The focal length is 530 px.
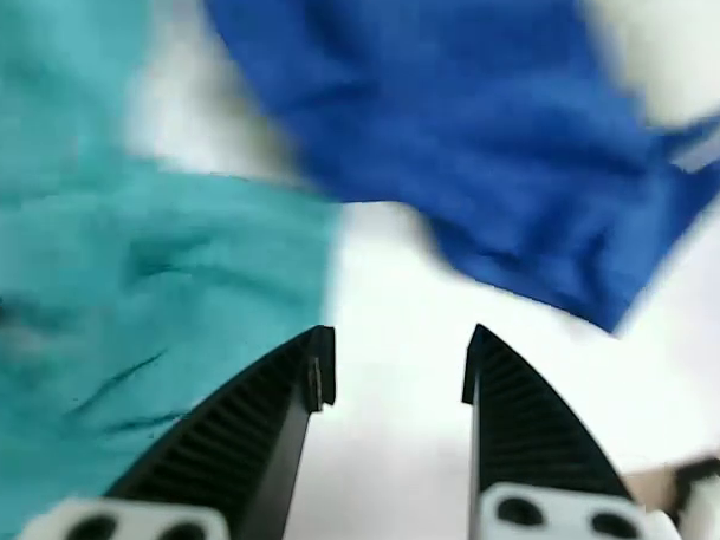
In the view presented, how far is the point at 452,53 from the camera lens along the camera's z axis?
0.526 feet

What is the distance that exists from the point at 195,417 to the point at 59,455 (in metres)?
0.11

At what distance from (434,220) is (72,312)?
0.11 meters

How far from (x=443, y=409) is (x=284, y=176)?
104mm

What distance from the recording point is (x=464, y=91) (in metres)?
0.16

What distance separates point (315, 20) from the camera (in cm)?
16.0

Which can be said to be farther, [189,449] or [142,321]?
[142,321]

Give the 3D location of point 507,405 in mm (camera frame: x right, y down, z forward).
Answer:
(28, 26, 101)

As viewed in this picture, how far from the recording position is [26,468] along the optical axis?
18.0cm

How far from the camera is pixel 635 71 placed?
159 mm

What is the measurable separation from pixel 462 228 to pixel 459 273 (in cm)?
1.6

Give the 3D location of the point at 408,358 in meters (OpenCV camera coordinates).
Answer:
(0.018, 0.033, 0.196)

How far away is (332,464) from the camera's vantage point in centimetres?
21.4

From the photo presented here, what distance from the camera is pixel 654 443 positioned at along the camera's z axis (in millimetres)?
200

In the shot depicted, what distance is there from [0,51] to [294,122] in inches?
3.58

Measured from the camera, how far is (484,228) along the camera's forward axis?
0.584 feet

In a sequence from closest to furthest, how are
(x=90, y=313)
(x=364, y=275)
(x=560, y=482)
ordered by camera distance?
(x=560, y=482), (x=90, y=313), (x=364, y=275)

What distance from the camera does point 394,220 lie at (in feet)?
0.59

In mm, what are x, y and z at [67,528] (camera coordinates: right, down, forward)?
(-38, 34, 69)

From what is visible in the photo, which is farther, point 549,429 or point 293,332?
point 293,332

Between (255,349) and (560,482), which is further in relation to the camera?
(255,349)

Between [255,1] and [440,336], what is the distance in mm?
124

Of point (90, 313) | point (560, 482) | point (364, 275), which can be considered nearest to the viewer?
point (560, 482)
